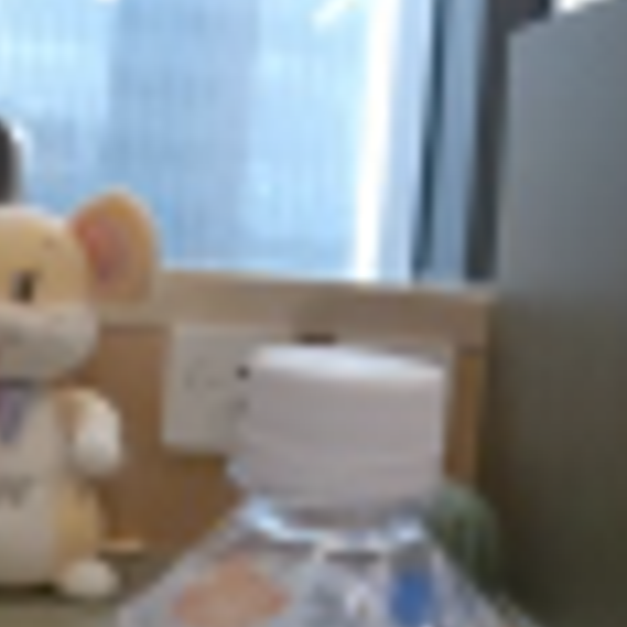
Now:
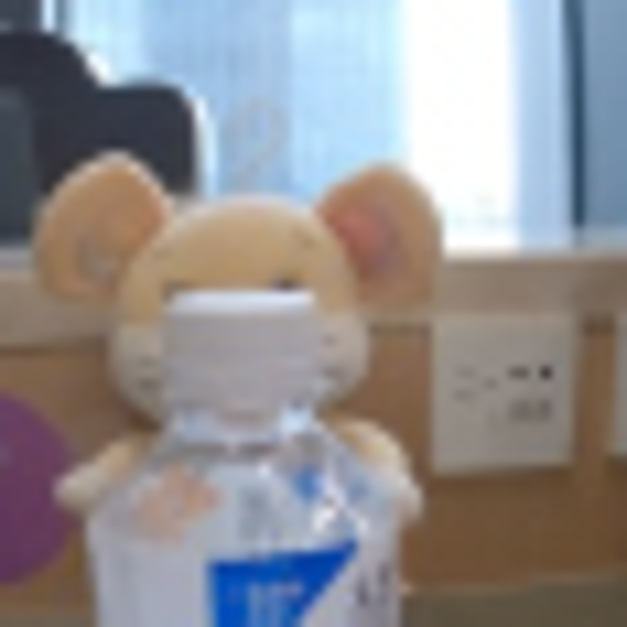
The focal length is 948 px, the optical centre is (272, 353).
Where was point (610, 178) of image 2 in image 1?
[451, 227]
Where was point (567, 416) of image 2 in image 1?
hidden
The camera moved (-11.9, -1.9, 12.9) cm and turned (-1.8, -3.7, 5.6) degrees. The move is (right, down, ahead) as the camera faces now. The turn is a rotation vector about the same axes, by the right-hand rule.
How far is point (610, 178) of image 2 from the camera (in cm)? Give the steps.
In image 1: (451, 227)
Lens distortion: too large to triangulate
Estimated depth ≈ 113.2 cm
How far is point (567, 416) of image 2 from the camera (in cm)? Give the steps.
In image 1: hidden, so can't triangulate
Estimated depth ≈ 55.1 cm
